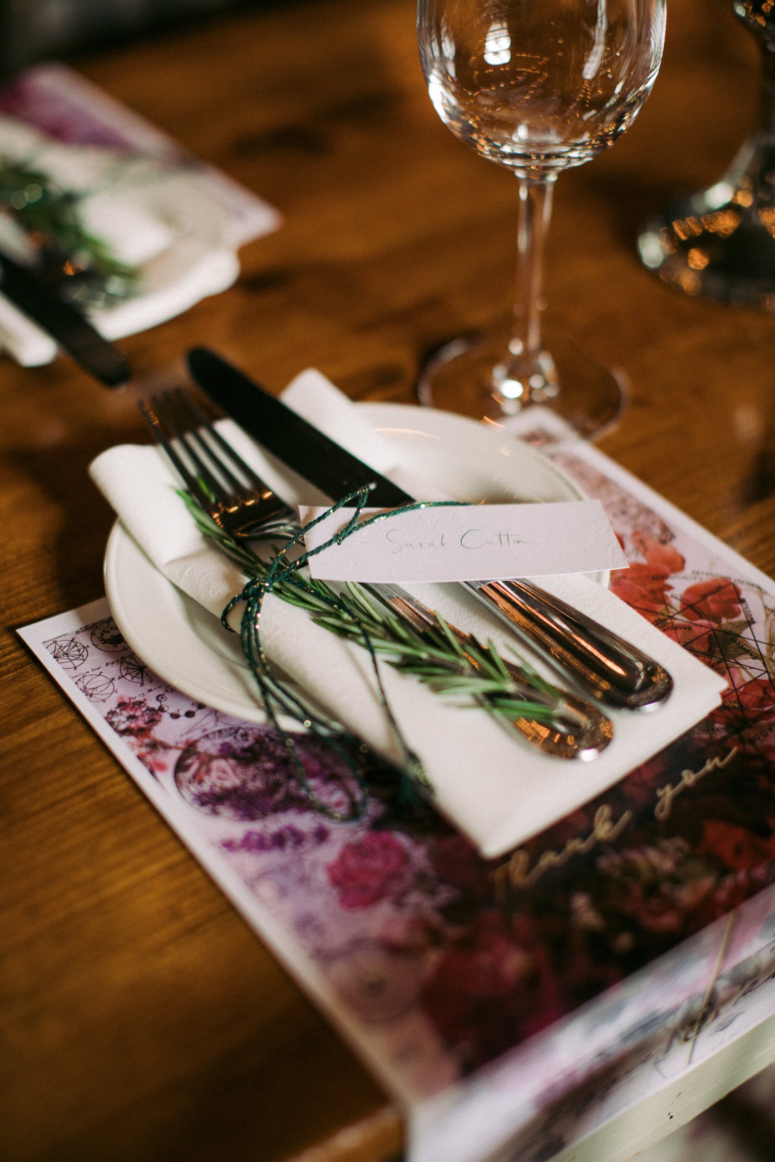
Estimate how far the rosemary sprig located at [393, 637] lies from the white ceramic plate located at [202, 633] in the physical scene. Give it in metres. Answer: 0.067 m
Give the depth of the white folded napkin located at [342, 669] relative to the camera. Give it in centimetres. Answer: 42.9 cm
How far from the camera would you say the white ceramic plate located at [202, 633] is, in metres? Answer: 0.460 m
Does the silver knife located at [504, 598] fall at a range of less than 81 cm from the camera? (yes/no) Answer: Yes
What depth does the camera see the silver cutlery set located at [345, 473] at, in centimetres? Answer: 49.7 cm
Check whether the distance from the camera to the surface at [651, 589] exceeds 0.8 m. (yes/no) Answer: No
